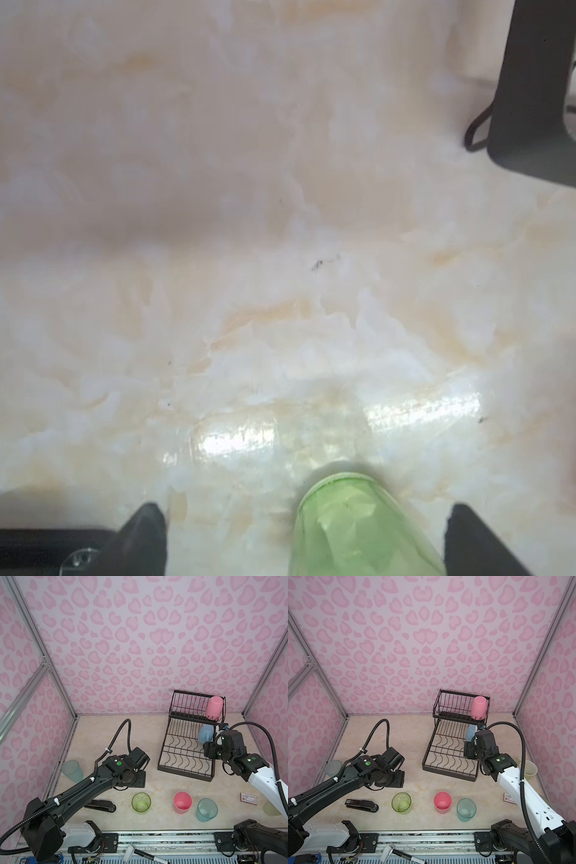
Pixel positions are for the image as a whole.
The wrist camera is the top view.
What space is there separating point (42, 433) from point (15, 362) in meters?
0.038

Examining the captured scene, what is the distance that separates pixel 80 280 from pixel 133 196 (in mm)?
49

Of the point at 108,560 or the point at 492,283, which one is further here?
the point at 492,283

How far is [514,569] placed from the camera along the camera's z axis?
6.9 centimetres

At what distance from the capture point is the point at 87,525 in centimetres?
22.9

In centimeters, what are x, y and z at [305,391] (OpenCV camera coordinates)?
(1.0, 5.4, 22.8)

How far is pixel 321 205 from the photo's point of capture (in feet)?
0.713

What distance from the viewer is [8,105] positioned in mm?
204

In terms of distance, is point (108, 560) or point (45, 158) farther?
point (45, 158)

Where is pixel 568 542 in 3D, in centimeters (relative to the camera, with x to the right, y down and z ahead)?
(17.7, 15.0, 24.8)

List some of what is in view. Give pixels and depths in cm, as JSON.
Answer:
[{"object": "green tumbler", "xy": [359, 568], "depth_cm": 15.8}]

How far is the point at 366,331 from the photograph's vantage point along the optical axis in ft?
0.742

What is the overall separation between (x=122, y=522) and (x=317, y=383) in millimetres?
130

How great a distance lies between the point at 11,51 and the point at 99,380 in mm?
156

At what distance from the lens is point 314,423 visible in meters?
0.230

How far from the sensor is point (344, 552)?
170 mm

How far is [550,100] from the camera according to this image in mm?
149
